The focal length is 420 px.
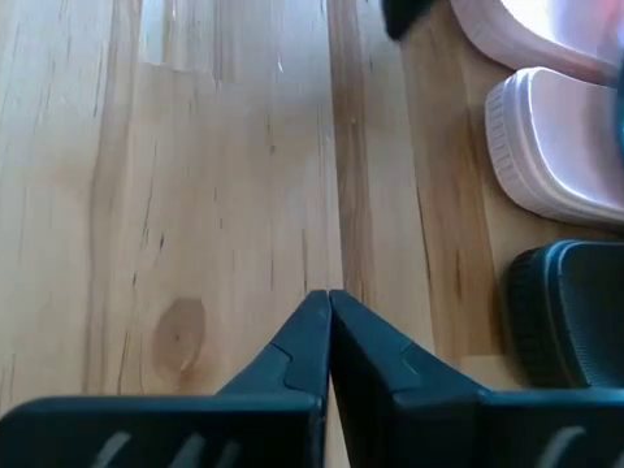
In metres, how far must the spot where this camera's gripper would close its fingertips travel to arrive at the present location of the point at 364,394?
0.039

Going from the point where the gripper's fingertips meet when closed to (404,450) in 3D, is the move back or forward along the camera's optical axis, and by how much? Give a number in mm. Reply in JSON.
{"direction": "back", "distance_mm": 55}

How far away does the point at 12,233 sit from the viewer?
0.420ft

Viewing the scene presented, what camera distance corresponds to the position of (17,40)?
14.3 cm

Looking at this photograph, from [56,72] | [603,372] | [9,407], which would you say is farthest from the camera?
[603,372]

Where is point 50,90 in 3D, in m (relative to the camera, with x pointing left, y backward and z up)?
(0.093, -0.144, 0.051)

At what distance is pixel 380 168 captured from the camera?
202mm

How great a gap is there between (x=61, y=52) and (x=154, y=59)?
3.3cm

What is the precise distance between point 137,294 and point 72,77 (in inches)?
3.28

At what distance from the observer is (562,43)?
0.864ft

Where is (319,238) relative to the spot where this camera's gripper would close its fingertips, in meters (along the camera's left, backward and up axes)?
(0.002, -0.068, 0.017)

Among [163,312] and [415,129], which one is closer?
[163,312]

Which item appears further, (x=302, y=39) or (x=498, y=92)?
(x=498, y=92)

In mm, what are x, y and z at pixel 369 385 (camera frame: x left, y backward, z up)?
(-9, -69, -24)

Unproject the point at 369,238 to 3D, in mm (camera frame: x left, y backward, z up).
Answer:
(-25, -189, -2)

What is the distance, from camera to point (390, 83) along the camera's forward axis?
0.219 metres

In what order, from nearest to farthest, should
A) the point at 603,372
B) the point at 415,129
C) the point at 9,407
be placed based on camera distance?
the point at 9,407, the point at 603,372, the point at 415,129

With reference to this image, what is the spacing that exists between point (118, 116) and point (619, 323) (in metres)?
0.235

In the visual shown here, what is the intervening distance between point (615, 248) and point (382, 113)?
0.135 m

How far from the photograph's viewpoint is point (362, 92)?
8.22 inches

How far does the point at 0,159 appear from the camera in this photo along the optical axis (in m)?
0.132

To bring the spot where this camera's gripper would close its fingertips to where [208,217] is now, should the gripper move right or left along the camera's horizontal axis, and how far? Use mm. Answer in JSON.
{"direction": "left", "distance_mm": 44}

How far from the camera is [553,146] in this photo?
0.765ft

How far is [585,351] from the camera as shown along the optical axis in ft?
0.597

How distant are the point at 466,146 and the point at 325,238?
0.106 metres

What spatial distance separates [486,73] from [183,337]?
0.751 ft

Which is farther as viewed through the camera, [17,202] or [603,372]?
[603,372]
